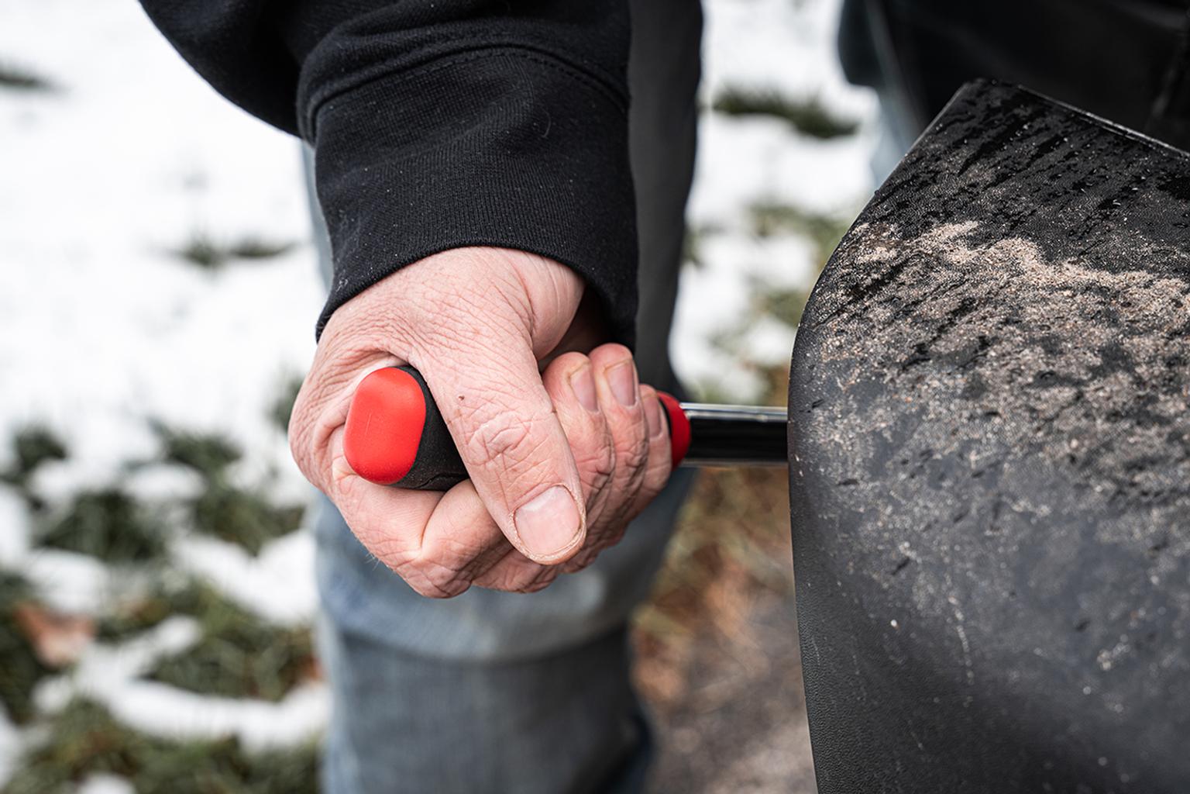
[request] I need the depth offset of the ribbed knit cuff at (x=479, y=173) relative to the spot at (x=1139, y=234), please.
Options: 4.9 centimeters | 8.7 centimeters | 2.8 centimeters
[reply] 8.7 centimeters
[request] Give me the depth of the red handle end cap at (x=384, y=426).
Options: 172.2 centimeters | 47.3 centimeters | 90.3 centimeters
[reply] 47.3 centimeters
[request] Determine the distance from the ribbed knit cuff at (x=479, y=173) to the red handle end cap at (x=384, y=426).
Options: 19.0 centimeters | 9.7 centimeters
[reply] 9.7 centimeters
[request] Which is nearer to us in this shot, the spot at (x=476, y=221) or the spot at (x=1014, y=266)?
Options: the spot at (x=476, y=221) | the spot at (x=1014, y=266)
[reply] the spot at (x=1014, y=266)
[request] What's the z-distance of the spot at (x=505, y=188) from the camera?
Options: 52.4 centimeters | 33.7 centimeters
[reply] 52.4 centimeters
